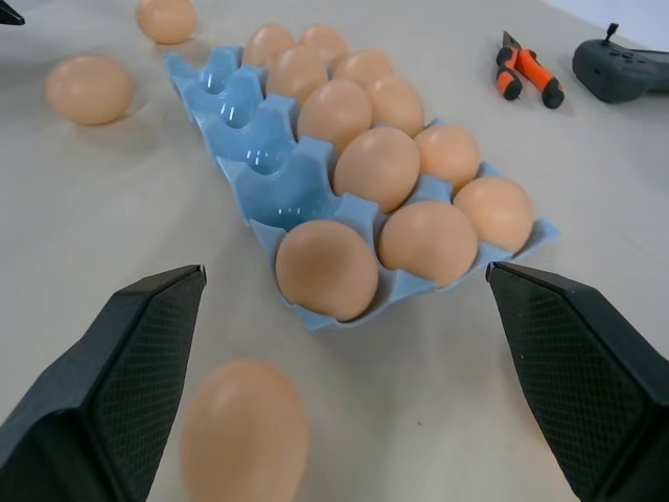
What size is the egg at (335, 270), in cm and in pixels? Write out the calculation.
Real size ~ 4.4 cm
Endpoints: (278, 247), (376, 287)
Size in the image = sqrt((376 - 278)**2 + (287 - 247)**2) = 106 px
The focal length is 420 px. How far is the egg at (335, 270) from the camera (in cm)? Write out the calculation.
Depth = focal length * real size / size in the image = 420 * 4.4 / 106 = 17.4 cm
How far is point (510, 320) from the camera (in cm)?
9.4
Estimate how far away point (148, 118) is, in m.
0.296
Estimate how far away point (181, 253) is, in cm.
21.1
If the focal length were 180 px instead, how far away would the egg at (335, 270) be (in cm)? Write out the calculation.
Depth = focal length * real size / size in the image = 180 * 4.4 / 106 = 7.5 cm
